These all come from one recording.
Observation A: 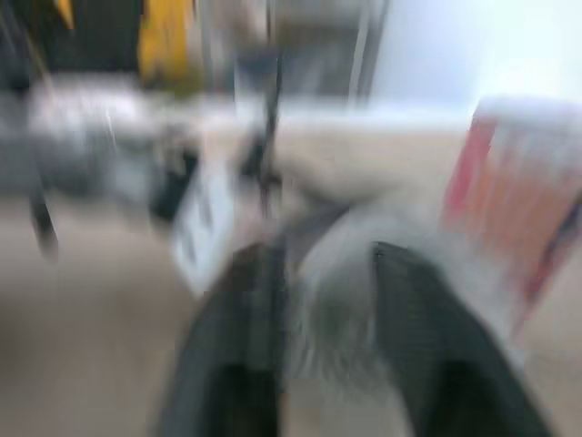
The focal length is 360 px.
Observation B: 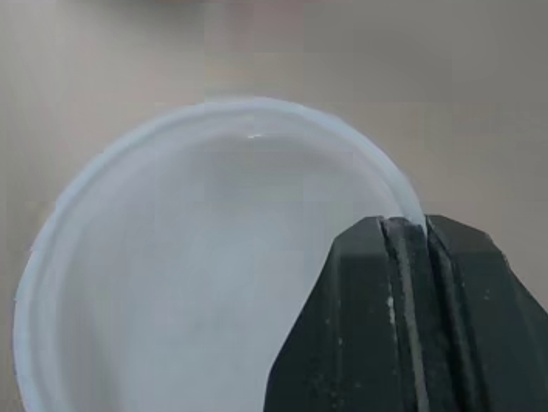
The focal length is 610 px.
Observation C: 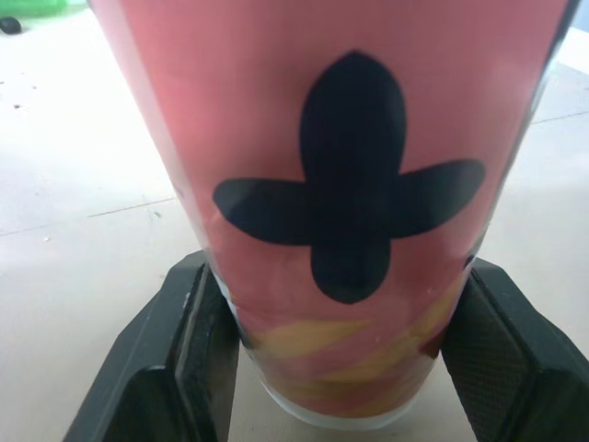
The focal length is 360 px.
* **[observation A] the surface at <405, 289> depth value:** 7.4cm.
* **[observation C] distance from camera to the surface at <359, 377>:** 6.8cm.
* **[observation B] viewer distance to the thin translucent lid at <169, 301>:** 10.8cm.
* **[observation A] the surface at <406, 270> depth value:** 7.8cm.
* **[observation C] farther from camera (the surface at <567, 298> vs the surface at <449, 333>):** The surface at <567, 298>.
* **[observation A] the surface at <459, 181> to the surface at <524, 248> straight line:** 4.5cm.
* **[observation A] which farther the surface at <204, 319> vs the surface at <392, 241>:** The surface at <392, 241>.
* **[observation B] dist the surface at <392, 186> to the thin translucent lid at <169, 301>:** 4.3cm.
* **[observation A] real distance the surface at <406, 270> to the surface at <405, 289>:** 0.6cm.
